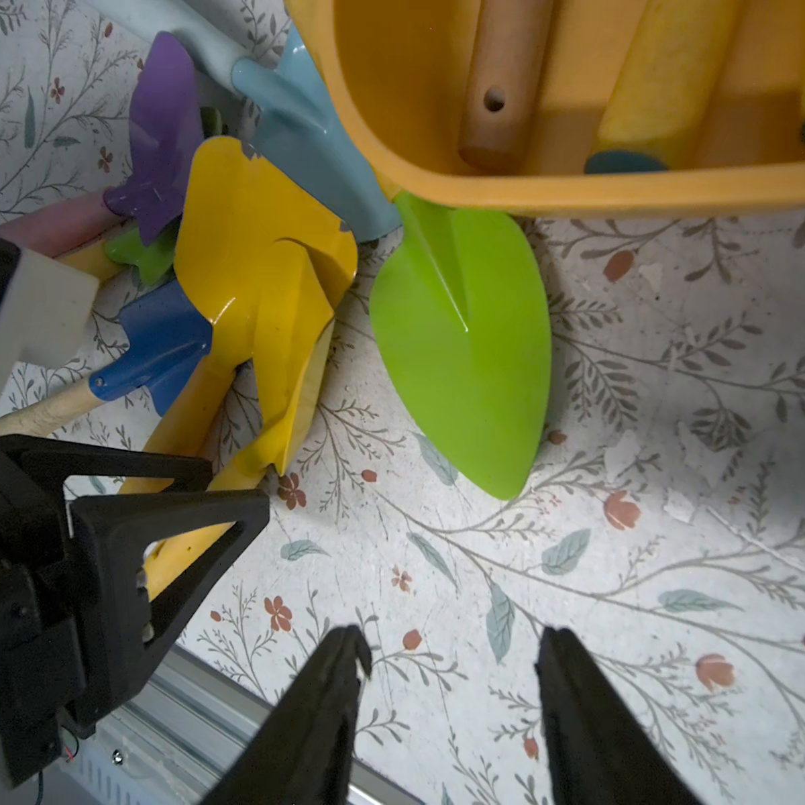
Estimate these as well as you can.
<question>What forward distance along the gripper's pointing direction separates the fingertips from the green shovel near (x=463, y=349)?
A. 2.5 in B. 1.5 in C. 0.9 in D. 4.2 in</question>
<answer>D</answer>
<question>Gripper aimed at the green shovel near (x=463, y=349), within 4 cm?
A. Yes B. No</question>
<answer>A</answer>
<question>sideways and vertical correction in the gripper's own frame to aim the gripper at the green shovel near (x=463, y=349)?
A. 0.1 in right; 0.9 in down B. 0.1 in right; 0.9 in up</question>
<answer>B</answer>
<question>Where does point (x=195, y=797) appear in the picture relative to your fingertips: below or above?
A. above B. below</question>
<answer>B</answer>
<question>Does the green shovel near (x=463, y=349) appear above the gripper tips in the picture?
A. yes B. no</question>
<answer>A</answer>
